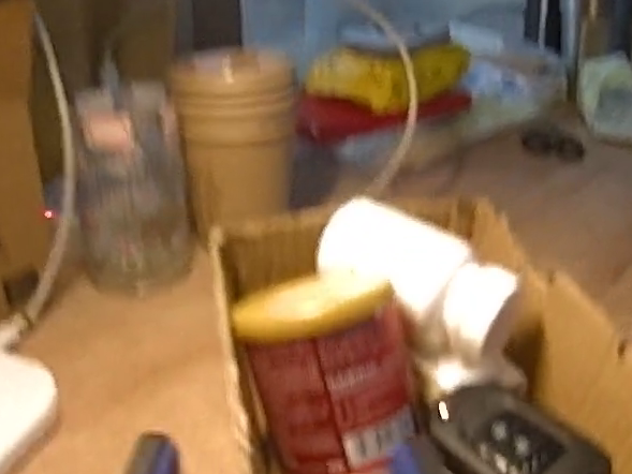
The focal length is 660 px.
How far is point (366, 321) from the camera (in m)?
0.20
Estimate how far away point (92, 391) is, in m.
0.29
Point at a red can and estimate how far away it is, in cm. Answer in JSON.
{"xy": [322, 341], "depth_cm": 20.0}
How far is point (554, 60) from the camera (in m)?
0.63
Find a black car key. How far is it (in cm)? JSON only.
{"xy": [512, 458], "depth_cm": 19.2}
